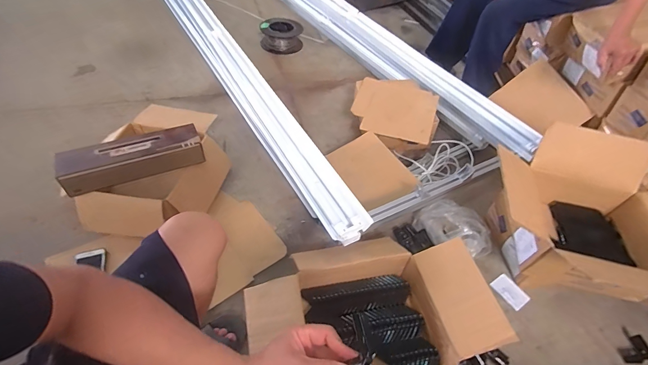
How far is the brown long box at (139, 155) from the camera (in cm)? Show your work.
Endpoints: (55, 178), (201, 144)
True size ≈ 44.9 cm
Apparent size = √((201 - 55)² + (178 - 144)²) = 150 px
Focal length ≈ 330 px
Distance = focal length × true size / apparent size = 330 × 44.9 / 150 = 98.8 cm
